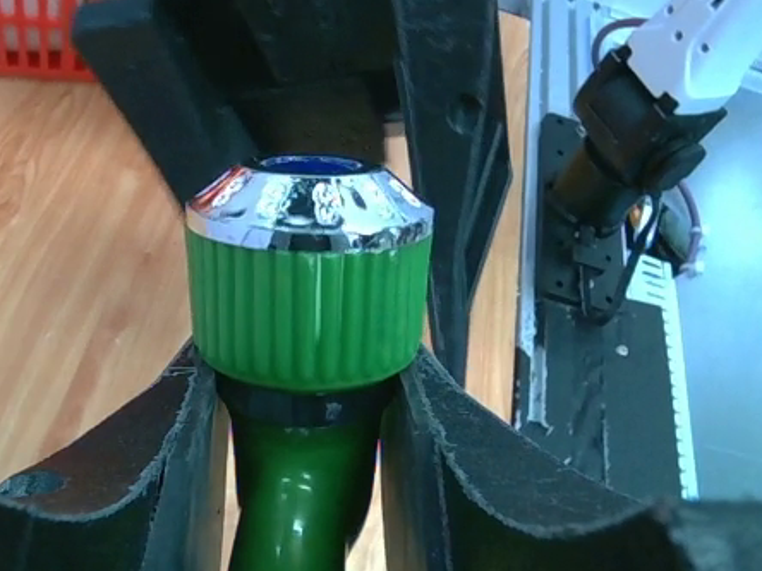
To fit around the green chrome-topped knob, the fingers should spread 3.7cm.
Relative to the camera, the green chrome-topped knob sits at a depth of 10.7cm.
